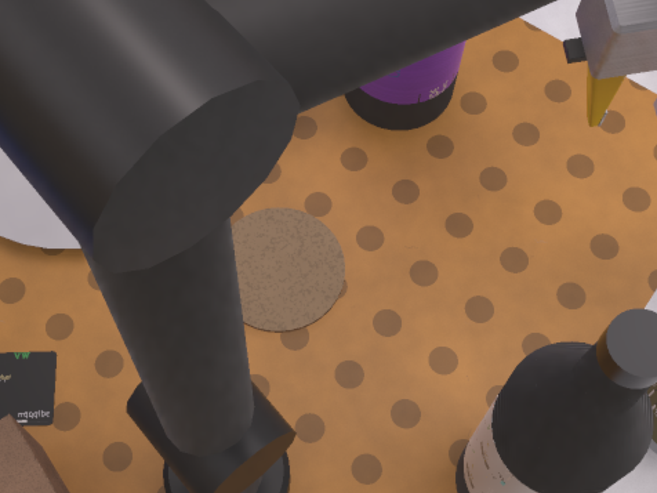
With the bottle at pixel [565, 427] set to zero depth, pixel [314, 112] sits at 13 inches.
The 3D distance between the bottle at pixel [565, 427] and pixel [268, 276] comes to 12 inches.
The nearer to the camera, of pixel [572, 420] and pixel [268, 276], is pixel [572, 420].
